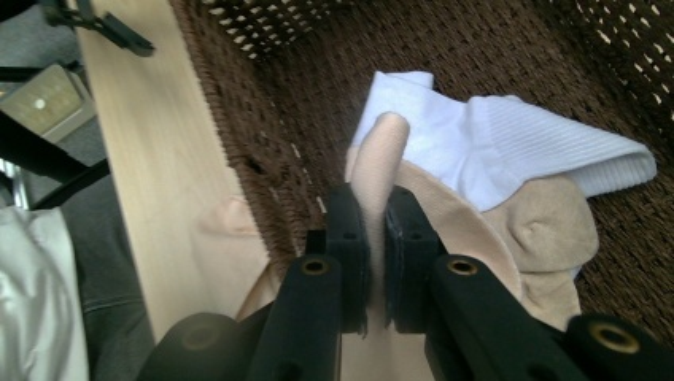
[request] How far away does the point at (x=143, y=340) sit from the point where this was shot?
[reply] 14.9 in
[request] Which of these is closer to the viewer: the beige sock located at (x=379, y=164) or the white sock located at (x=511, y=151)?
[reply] the beige sock
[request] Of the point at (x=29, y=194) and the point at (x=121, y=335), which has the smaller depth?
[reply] the point at (x=121, y=335)
